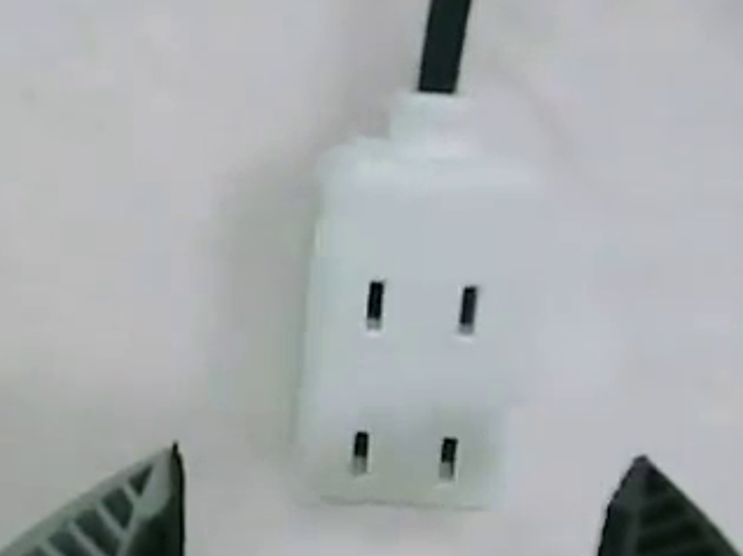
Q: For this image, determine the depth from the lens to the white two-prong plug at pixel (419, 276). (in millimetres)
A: Roughly 148 millimetres
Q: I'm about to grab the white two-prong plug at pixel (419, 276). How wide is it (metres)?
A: Roughly 0.031 metres
